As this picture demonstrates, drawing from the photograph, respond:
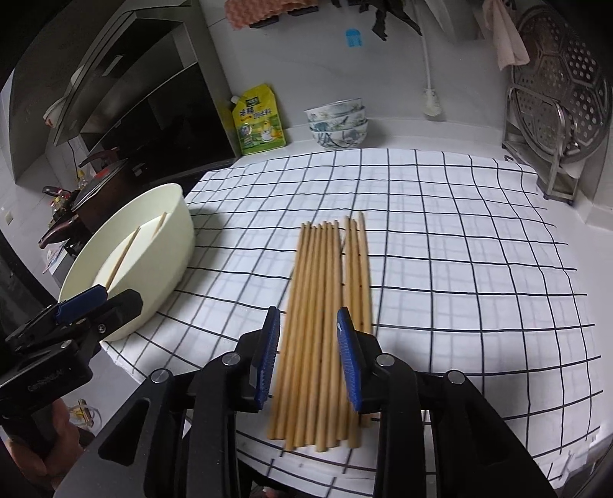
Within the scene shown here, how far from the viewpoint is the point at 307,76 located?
16.24 inches

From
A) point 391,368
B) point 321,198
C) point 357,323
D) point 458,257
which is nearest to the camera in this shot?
point 391,368

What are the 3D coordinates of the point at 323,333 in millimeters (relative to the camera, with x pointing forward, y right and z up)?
(190, 13, -60)

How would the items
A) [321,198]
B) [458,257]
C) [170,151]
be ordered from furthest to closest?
[170,151] > [321,198] > [458,257]

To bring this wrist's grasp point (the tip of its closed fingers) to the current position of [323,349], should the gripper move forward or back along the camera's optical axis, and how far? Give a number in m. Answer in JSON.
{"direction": "forward", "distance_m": 0.051}

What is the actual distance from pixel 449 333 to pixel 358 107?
15.24 inches

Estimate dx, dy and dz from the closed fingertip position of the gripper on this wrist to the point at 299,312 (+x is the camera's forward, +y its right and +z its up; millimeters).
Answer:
(80, -8, -9)

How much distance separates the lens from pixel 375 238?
25.3 centimetres

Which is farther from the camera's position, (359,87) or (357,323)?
(359,87)

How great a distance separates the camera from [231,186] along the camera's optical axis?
43.1 centimetres

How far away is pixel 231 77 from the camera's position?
44.4 cm

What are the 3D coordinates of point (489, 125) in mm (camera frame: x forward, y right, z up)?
(345, 410, 309)

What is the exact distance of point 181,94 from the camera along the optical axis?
420 millimetres

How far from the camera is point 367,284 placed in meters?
0.212

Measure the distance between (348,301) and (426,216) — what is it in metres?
0.151

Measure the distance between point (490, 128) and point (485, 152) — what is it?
7.8 centimetres

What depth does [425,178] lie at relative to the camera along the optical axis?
1.022 feet

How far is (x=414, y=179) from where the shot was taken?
0.315m

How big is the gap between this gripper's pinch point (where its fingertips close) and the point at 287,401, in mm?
77

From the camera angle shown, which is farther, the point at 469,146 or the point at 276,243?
the point at 469,146

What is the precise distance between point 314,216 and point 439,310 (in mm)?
193

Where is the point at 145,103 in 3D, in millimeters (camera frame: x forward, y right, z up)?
(445, -476, 462)

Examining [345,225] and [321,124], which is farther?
[321,124]

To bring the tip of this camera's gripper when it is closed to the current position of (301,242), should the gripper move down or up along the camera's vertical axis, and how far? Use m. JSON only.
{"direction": "up", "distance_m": 0.058}

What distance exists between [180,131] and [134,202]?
0.288 m

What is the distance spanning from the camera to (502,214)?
0.227 m

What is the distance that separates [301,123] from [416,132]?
276 mm
